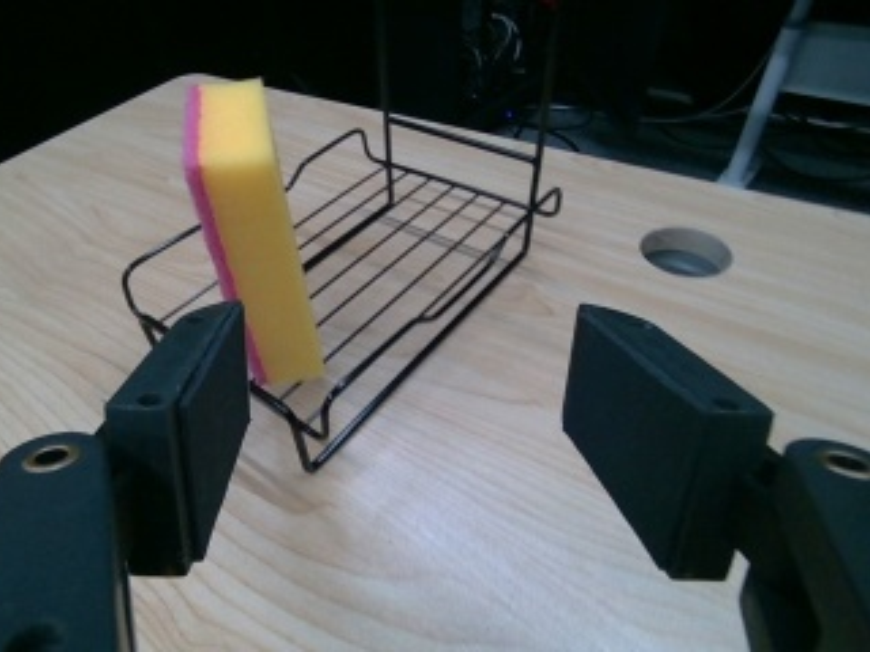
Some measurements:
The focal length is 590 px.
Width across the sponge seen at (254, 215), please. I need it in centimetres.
2.9 centimetres
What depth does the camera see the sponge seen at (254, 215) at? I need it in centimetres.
19.8 centimetres
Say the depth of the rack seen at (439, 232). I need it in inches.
15.4 inches
